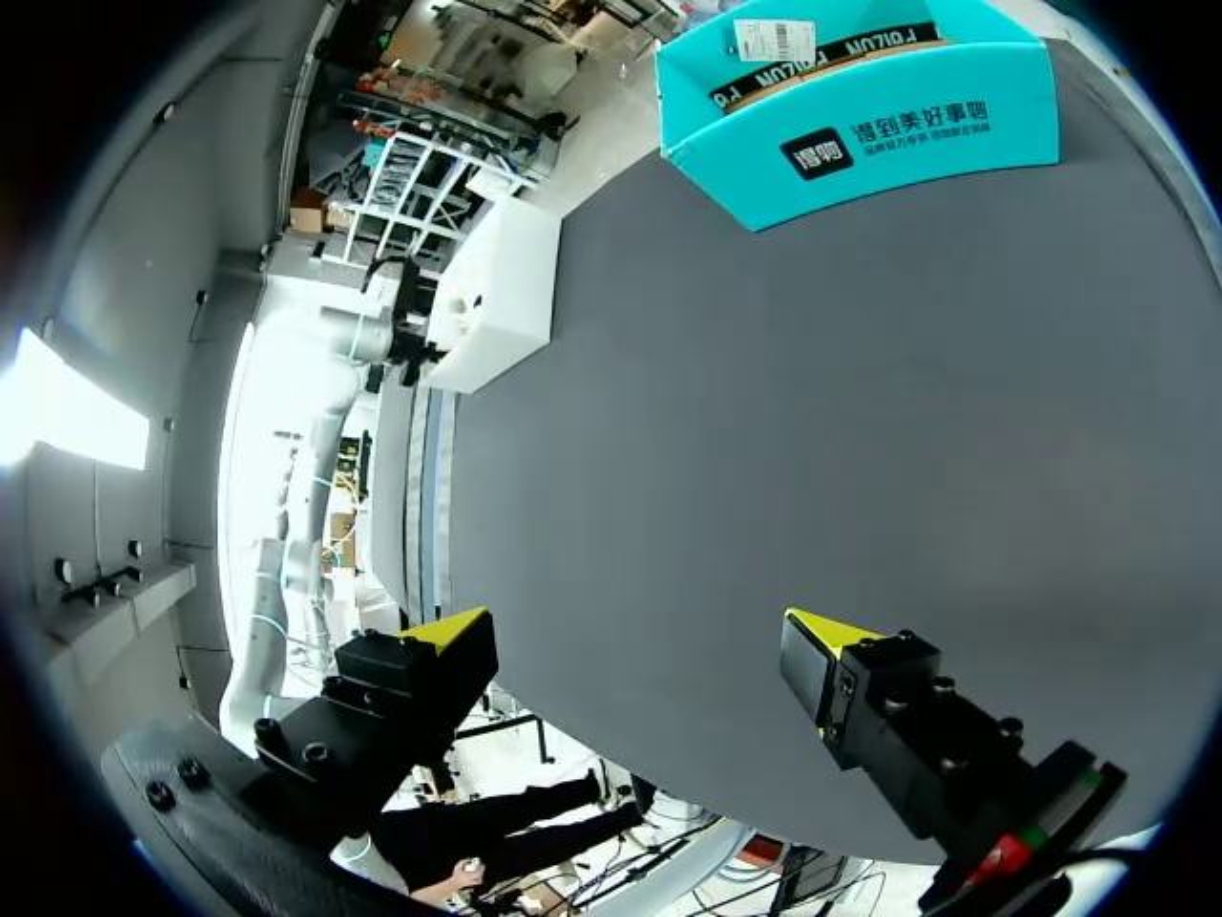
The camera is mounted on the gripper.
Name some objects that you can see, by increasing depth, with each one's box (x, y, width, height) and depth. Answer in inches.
white box: [422, 199, 139, 195]; 23.4 in
white metal rack: [340, 132, 198, 132]; 118.0 in
brown cardboard box: [323, 512, 32, 57]; 136.5 in

